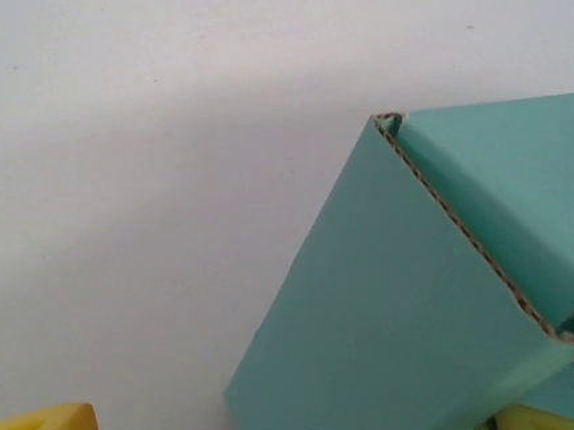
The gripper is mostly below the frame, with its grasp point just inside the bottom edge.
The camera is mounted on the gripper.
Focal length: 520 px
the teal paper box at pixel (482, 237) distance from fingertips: 2 inches.
